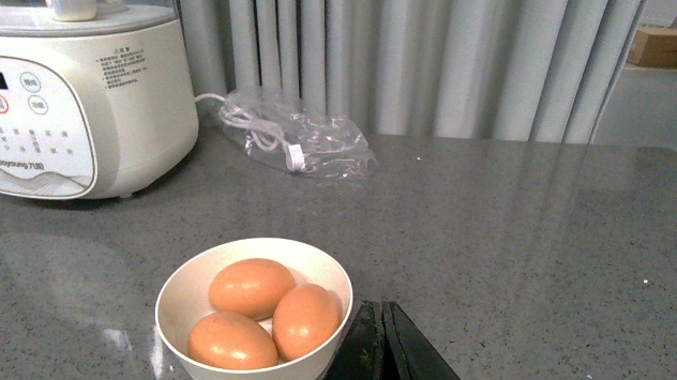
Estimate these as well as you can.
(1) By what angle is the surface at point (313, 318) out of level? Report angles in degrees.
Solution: 14 deg
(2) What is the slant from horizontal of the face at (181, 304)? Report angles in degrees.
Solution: 71 deg
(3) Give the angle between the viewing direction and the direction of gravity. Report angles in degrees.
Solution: 63 deg
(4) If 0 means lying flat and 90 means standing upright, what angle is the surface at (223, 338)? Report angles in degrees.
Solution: 13 deg
